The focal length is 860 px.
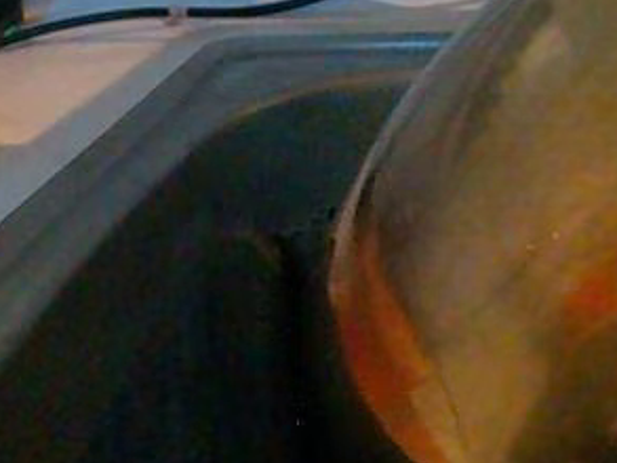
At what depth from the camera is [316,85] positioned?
379 mm

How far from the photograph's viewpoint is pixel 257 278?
2.94 inches

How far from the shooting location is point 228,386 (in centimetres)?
6.5

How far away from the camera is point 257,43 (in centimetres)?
42.7

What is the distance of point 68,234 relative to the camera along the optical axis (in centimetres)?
26.7

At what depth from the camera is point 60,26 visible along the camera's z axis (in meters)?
0.485

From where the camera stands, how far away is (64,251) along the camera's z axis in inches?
10.23

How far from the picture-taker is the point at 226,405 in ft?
0.209

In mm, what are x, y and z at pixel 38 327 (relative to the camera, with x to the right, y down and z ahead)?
(-76, 27, 233)

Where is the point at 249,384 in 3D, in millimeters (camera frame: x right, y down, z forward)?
(-5, 12, 66)

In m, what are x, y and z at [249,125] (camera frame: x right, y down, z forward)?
(-0.026, -0.046, 0.361)

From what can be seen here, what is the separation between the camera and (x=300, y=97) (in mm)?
376
